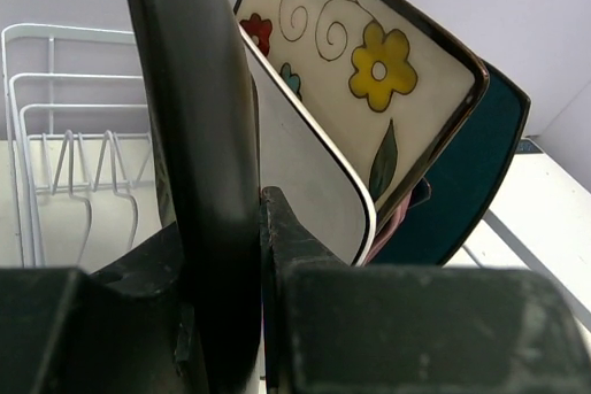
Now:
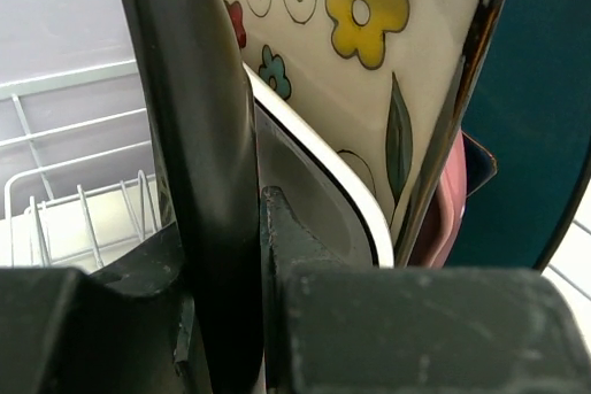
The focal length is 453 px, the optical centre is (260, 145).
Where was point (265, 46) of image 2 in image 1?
[285, 63]
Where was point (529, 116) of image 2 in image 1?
[456, 166]
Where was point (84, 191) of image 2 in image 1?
[82, 134]
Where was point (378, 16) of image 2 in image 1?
[392, 79]
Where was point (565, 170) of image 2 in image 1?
[469, 207]
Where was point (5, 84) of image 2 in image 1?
[46, 25]
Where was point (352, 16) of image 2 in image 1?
[371, 71]
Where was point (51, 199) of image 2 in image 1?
[50, 133]
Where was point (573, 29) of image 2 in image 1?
[498, 117]
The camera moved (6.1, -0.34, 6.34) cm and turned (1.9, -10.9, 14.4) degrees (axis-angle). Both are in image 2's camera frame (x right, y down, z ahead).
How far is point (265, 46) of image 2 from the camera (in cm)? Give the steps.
Same point in image 1: (285, 63)
Lens distortion: small
Corrected for the turn = (285, 63) rotated by (-1.9, 10.9, -14.4) degrees = (352, 62)
Parallax in x = 352 - 265 = 87 px
Pixels from centre = 352 - 260 = 92 px
Depth = (focal length × move right - pixels from centre × move ahead) / parallax = (453 × 6.1 - 92 × 6.34) / 87 = (2763.3 - 583.28) / 87 = 2180.02 / 87 = 25.1 cm
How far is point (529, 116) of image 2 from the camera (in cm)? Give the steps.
Same point in image 1: (456, 166)
Lens distortion: small
Corrected for the turn = (456, 166) rotated by (-1.9, 10.9, -14.4) degrees = (569, 118)
Parallax in x = 569 - 529 = 40 px
Pixels from centre = 569 - 260 = 309 px
Depth = (focal length × move right - pixels from centre × move ahead) / parallax = (453 × 6.1 - 309 × 6.34) / 40 = (2763.3 - 1959.06) / 40 = 804.24 / 40 = 20.1 cm
